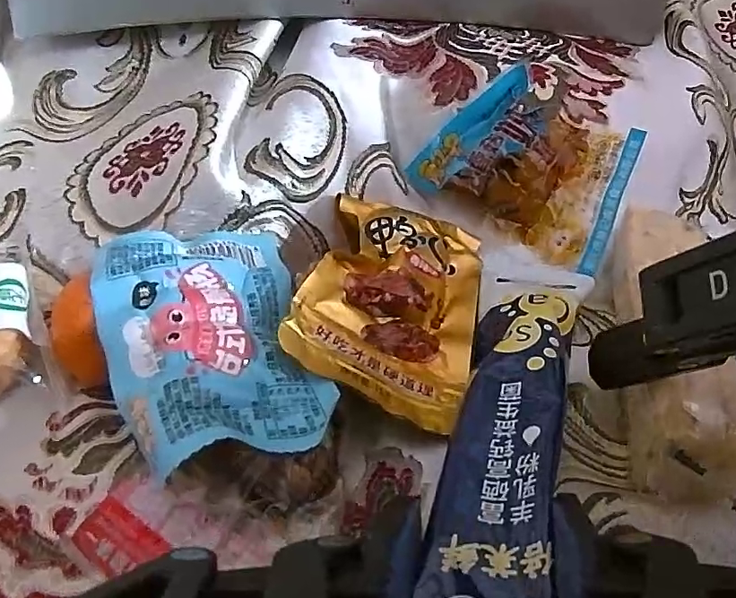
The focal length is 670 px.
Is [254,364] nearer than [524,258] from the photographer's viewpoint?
Yes

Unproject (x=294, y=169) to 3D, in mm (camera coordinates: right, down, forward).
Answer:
(-29, -49, 248)

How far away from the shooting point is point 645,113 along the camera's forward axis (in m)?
0.294

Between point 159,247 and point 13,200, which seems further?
point 13,200

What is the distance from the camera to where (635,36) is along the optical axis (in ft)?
1.121

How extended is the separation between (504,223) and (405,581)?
0.197 m

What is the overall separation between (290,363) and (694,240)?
163 mm

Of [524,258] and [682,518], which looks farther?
[524,258]

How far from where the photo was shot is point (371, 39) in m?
0.299

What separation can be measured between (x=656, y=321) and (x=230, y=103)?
191 mm

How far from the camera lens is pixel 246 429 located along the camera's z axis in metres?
0.168

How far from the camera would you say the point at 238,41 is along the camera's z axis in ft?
0.964

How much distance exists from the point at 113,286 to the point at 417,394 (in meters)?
0.100

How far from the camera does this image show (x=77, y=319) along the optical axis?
193 mm

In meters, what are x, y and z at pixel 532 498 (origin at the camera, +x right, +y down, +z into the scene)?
(0.032, 0.039, 0.122)

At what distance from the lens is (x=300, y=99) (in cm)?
27.0

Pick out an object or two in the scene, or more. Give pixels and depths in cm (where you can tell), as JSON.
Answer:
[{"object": "light-blue pack", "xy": [202, 339], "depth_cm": 18.5}, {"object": "bar", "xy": [686, 411], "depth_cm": 16.7}, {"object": "blue-and-clear pack", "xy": [524, 169]}, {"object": "gold pack", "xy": [390, 312], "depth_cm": 22.0}, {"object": "navy sachet", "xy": [511, 446]}]

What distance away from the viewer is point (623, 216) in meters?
0.258
